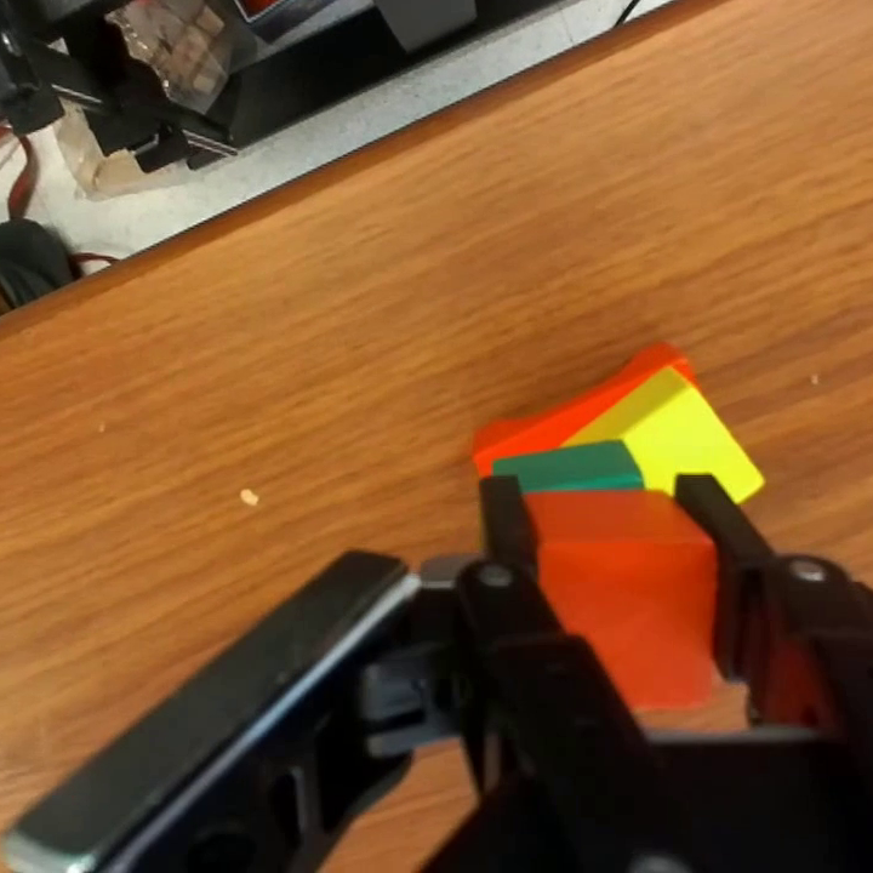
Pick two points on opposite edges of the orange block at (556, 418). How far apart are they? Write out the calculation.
Actual span ≈ 6.2 cm
Opposite edges: (473, 458), (684, 359)
Span in the image = √((684 − 473)² + (458 − 359)²) = 233 px
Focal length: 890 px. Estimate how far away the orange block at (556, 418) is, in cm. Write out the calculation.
Distance = focal length × actual span ÷ span in the image = 890 × 6.2 ÷ 233 = 23.7 cm
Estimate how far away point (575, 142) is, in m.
0.25
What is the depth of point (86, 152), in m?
1.01
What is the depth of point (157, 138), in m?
0.38
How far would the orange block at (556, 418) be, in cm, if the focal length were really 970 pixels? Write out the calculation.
Distance = focal length × actual span ÷ span in the image = 970 × 6.2 ÷ 233 = 25.8 cm
